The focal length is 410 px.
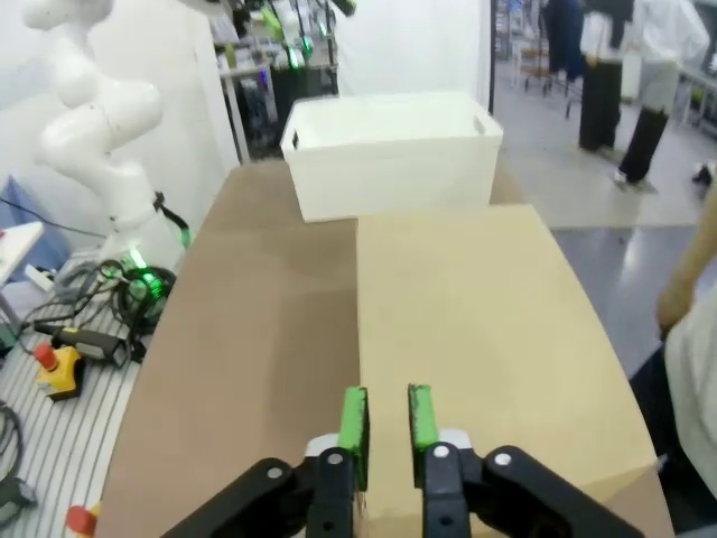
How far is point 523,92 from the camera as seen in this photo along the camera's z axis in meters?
4.266

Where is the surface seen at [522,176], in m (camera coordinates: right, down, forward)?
(1.164, -0.725, 2.646)

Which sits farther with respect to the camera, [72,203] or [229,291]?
[72,203]

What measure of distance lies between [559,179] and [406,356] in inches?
108.96

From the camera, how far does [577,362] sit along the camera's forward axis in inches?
11.39

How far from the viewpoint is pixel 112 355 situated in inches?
24.16

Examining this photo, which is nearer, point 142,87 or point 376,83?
point 142,87

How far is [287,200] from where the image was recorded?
2.488ft

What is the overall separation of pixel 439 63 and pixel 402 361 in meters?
2.320

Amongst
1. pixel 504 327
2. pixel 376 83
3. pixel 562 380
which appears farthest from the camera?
pixel 376 83

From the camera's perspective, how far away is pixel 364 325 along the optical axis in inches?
13.58

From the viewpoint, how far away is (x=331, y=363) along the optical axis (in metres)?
0.465

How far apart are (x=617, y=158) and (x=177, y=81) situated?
124.42 inches

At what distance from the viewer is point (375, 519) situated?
0.734ft

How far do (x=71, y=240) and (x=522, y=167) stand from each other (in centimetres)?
299.0

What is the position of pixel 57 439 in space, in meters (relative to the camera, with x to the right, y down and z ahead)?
(-0.515, 0.276, 0.520)

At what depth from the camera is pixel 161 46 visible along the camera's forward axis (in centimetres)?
139.1

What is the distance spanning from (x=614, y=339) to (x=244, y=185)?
1639mm

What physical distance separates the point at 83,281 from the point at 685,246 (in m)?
2.939

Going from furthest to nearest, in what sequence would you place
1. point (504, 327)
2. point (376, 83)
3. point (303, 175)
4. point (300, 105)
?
point (376, 83)
point (300, 105)
point (303, 175)
point (504, 327)

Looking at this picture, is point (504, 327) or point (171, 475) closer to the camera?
point (504, 327)

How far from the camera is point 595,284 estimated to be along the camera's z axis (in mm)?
1814

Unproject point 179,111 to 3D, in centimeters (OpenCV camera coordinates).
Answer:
(-80.9, -76.2, 161.4)
